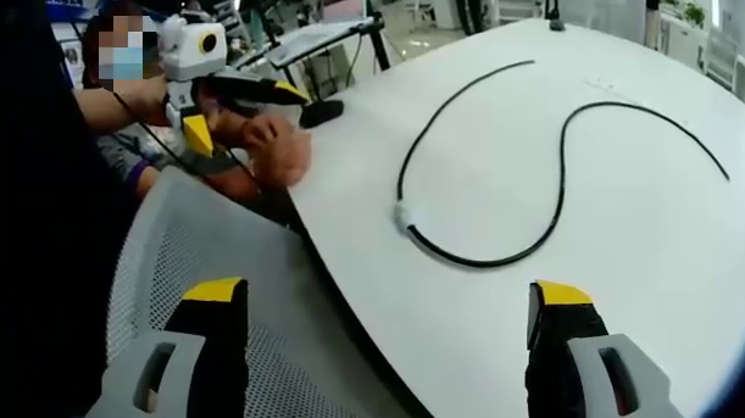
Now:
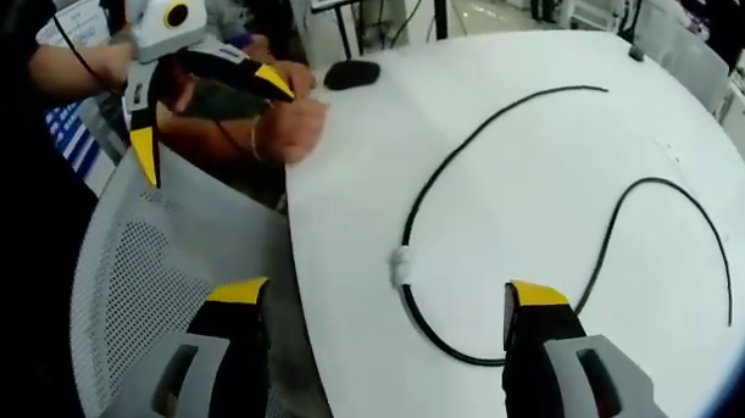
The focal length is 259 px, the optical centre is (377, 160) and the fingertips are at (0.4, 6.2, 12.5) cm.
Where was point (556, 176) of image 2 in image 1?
[505, 127]
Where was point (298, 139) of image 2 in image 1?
[294, 162]
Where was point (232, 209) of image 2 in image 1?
[253, 223]
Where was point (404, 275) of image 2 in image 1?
[406, 219]
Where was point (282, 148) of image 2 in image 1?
[283, 172]
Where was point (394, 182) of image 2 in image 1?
[378, 167]
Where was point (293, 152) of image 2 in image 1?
[292, 175]
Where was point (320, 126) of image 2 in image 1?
[308, 150]
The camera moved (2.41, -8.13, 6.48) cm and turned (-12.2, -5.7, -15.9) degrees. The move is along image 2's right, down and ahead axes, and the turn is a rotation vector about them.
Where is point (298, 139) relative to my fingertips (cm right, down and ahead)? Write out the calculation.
Same point in image 1: (294, 162)
Lens distortion: small
Corrected for the turn = (294, 162) rotated by (12.2, 5.7, 15.9) degrees = (330, 88)
Disparity in y = 88 - 139 = -51 px
Pixels from centre = 88 - 160 = -72 px
Depth = (focal length * move down - pixels from centre * move ahead) / disparity = (259 * (-8.13) - (-72) * 6.48) / (-51) = (-2105.67 - (-466.56)) / (-51) = -1639.11 / (-51) = 32.1 cm
Right of the camera ~ -10.3 cm
Down from the camera ~ -2.7 cm
From the fingertips = (right, down, depth) - fingertips = (-10.3, -2.7, 32.1) - (0.4, 6.2, 12.5) = (-10.7, -8.9, 19.6) cm
Would closing now pinch that exact spot? no
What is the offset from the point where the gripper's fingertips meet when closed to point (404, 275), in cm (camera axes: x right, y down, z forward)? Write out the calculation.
Same point in image 1: (406, 219)
Lens distortion: small
Corrected for the turn = (406, 219) rotated by (12.2, 5.7, 15.9) degrees = (421, 173)
Disparity in y = 173 - 275 = -102 px
Pixels from centre = 173 - 160 = 13 px
Depth = (focal length * move down - pixels from centre * move ahead) / disparity = (259 * (-8.13) - 13 * 6.48) / (-102) = (-2105.67 - 84.24) / (-102) = -2189.91 / (-102) = 21.5 cm
Right of the camera ~ 2.4 cm
Down from the camera ~ 10.3 cm
From the fingertips = (right, down, depth) - fingertips = (2.4, 10.3, 21.5) - (0.4, 6.2, 12.5) = (2.0, 4.1, 9.0) cm
Would closing now pinch that exact spot? no
